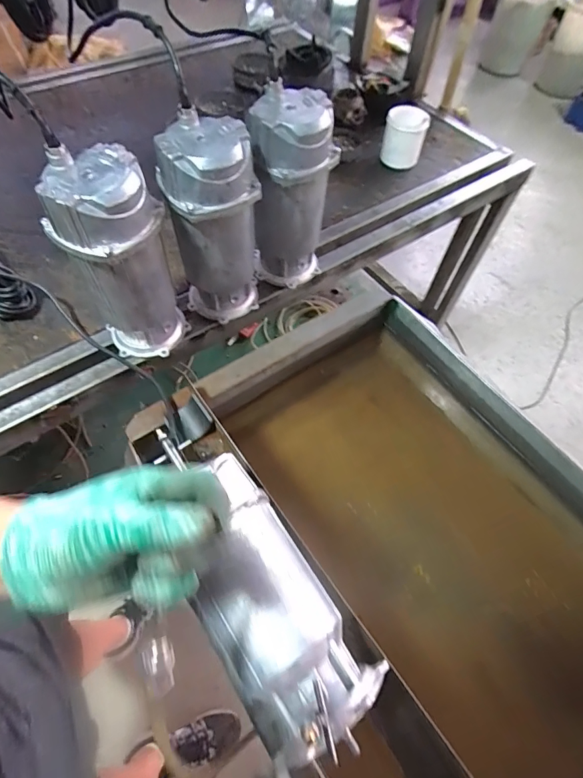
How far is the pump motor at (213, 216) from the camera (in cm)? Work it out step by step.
Opposite edges: (191, 107), (238, 318)
Real size ≈ 34.2 cm
Size in the image = √((238 − 191)² + (318 − 107)²) = 216 px
Focal length ≈ 410 px
Distance from the camera = focal length × real size ÷ size in the image = 410 × 34.2 ÷ 216 = 64.9 cm
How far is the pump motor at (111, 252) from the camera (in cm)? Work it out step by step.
Opposite edges: (47, 146), (163, 357)
Real size ≈ 35.3 cm
Size in the image = √((163 − 47)² + (357 − 146)²) = 241 px
Distance from the camera = focal length × real size ÷ size in the image = 410 × 35.3 ÷ 241 = 60.1 cm
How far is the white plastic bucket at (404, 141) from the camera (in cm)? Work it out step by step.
Opposite edges: (411, 105), (397, 170)
Real size ≈ 15.8 cm
Size in the image = √((411 − 397)² + (170 − 105)²) = 66 px
Distance from the camera = focal length × real size ÷ size in the image = 410 × 15.8 ÷ 66 = 98.2 cm
